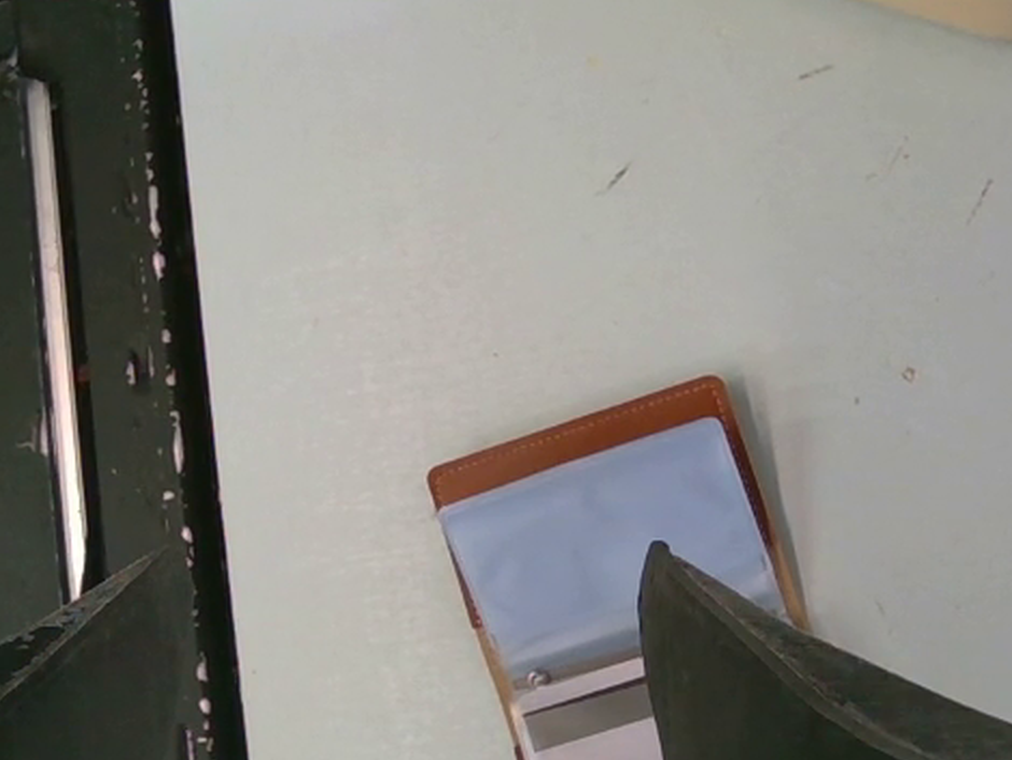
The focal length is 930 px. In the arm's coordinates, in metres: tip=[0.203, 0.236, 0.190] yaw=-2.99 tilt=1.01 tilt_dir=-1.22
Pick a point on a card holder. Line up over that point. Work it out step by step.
Card holder: at (582, 489)
Where the gripper would land: (565, 560)
Gap right in the picture ≈ 0.007 m
Gap up in the picture ≈ 0.022 m
Picture right, in the arm's axes = (cos(yaw), sin(yaw)) = (cos(-2.99), sin(-2.99)) = (-0.989, -0.151)
Picture up, in the arm's axes = (-sin(yaw), cos(yaw)) = (0.151, -0.989)
Move = gap right × picture right + gap up × picture up = 0.007 × (-0.989, -0.151) + 0.022 × (0.151, -0.989) = (-0.004, -0.023) m
Target = tip + move = (0.203, 0.236) + (-0.004, -0.023) = (0.199, 0.213) m
Length of the move = √((-0.004)² + (-0.023)²) = 0.023 m
Lined up before moving (within 0.02 m)? 0.023 ≥ 0.02, so no
